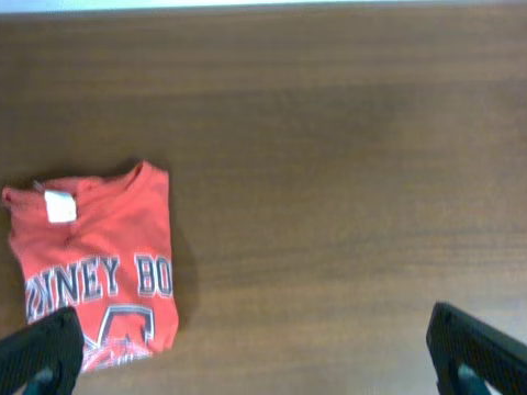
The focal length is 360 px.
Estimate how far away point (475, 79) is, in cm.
53.8
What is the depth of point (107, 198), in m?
0.423
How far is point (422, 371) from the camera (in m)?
0.431
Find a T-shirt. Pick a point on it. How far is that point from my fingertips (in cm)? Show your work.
Where the fingertips would meet: at (254, 324), depth ≈ 9.5 cm
T-shirt: at (94, 256), depth ≈ 39.9 cm
Forward = object depth - fingertip depth = 39.9 - 9.5 = 30.4 cm
Right of the fingertips ≈ -18.2 cm
Down from the fingertips ≈ 3.1 cm
Distance = sqrt(forward^2 + right^2 + down^2) = sqrt(30.4^2 + (-18.2)^2 + 3.1^2) = 35.6 cm
